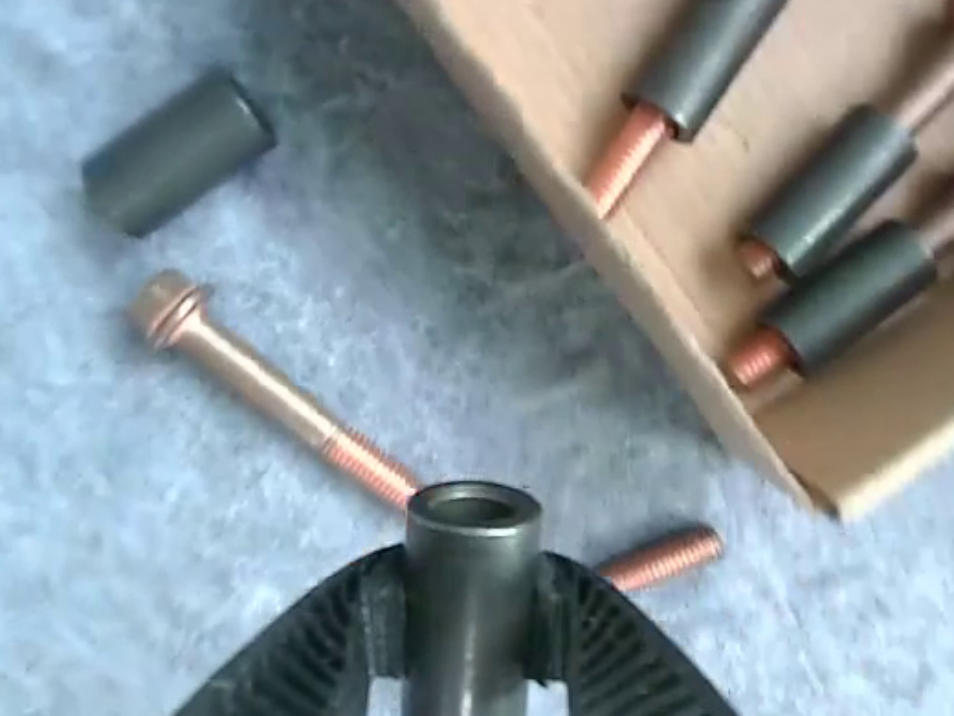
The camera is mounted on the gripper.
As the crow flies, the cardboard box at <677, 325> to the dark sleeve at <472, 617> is 2.4 in.
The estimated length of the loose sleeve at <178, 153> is 1.5 in.
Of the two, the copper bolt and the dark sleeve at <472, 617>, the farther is the copper bolt.
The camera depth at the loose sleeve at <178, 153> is 6.3 in.
